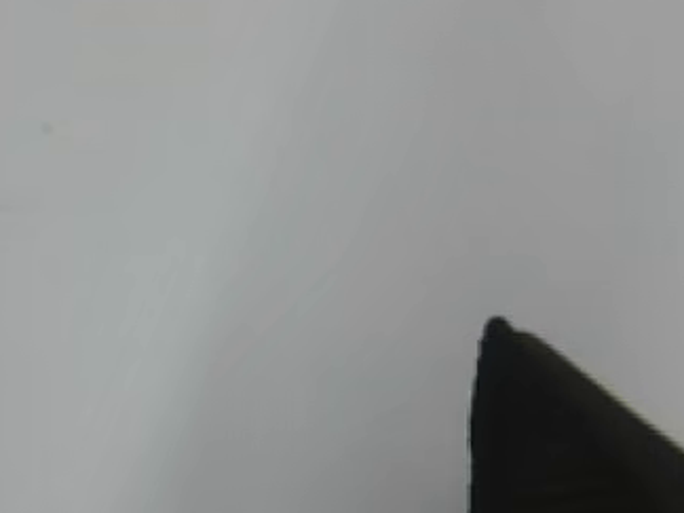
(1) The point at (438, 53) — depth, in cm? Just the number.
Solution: 44.8
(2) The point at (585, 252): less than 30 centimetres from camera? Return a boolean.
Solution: false
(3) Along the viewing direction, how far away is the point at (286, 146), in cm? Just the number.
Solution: 42.0
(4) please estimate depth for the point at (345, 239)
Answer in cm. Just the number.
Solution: 40.9
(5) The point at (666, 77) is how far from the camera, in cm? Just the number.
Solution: 45.9
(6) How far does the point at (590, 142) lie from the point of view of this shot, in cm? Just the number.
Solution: 44.2
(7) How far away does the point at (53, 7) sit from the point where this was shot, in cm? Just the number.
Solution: 42.8
